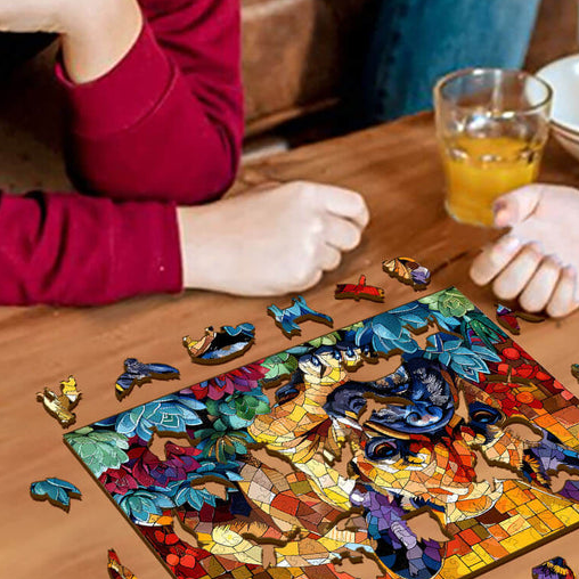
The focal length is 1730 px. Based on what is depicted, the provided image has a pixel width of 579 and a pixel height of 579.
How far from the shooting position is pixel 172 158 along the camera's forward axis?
1.52 m

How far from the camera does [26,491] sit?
114cm

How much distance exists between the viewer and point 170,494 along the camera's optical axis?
3.72ft

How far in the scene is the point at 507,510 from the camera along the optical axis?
1112mm

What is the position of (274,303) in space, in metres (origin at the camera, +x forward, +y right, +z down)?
(1.35, -0.01, 0.01)

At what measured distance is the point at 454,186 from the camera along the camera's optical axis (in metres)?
1.46

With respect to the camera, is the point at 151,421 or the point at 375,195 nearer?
the point at 151,421

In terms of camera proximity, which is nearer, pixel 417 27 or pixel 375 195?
pixel 375 195

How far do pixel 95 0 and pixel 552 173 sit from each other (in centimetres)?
44

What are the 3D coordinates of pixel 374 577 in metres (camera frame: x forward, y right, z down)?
(1.06, 0.05, 0.17)

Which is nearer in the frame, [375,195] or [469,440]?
[469,440]

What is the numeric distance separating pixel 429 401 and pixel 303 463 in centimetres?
11

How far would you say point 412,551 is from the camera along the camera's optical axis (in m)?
1.08

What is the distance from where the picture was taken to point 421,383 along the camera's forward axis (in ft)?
4.04

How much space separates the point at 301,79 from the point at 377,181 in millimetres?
587

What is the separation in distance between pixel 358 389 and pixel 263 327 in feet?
0.40

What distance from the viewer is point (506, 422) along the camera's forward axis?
1.19 metres

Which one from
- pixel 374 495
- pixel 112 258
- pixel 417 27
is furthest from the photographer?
pixel 417 27

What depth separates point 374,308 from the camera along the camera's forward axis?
1.34 metres

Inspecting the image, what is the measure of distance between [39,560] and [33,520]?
4 centimetres

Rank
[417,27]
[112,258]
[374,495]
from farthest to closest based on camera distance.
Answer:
[417,27] → [112,258] → [374,495]

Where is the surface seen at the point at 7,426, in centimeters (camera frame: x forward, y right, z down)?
(121, -19, 9)

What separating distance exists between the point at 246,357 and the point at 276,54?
83cm
